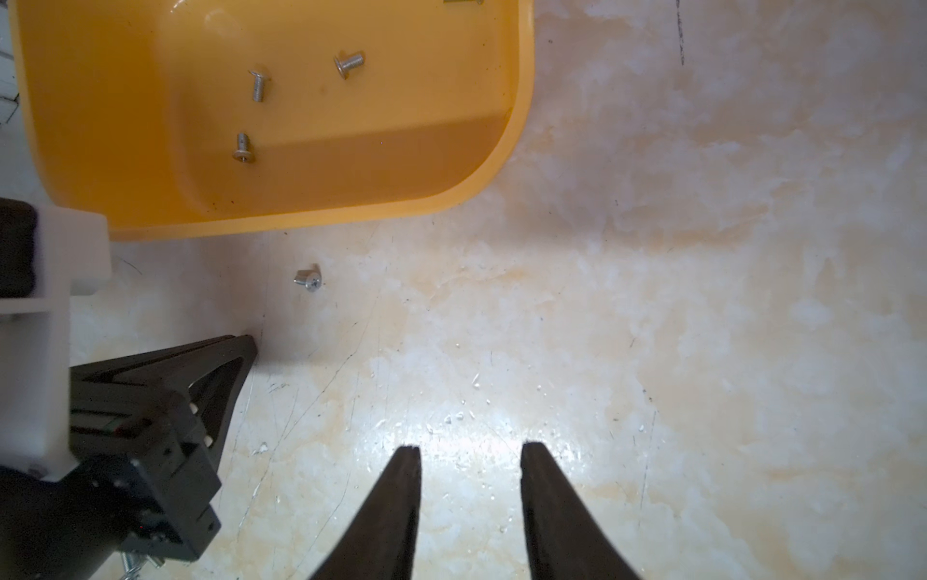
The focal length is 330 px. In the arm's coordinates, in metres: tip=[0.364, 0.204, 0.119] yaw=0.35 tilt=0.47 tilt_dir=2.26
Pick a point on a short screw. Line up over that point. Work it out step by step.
Short screw: at (262, 79)
Where the gripper would land: (495, 369)
Offset right in the image ~ -0.144 m
Offset up in the image ~ 0.166 m
Image right, in the arm's axes = (cos(yaw), sin(yaw)) = (cos(0.35), sin(0.35)) = (0.939, 0.343)
Image up, in the arm's axes = (-sin(yaw), cos(yaw)) = (-0.343, 0.939)
Move = offset right * image right + offset up * image up = -0.144 * (0.939, 0.343) + 0.166 * (-0.343, 0.939) = (-0.192, 0.106) m
New position = tip + move = (0.364, 0.204) + (-0.192, 0.106) = (0.172, 0.310) m
Distance to move = sqrt((-0.192)**2 + 0.106**2) = 0.219 m
Already lined up (within 0.02 m)? 0.219 >= 0.02, so no
